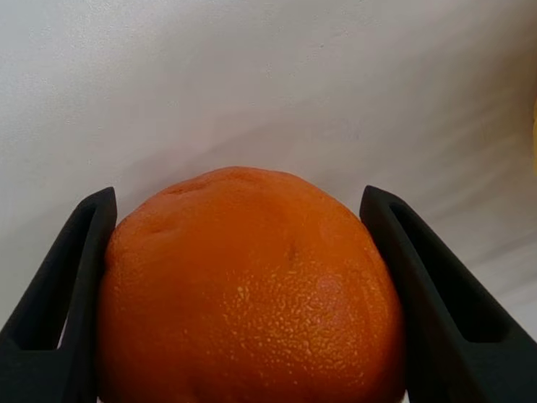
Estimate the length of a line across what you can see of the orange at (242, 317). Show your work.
True span ≈ 5.9 cm
Endpoints: (98, 318), (402, 317)
Apparent span = √((402 - 98)² + (318 - 317)²) = 304 px
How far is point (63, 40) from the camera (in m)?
0.142
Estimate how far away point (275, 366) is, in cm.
7.7
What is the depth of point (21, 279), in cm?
17.3
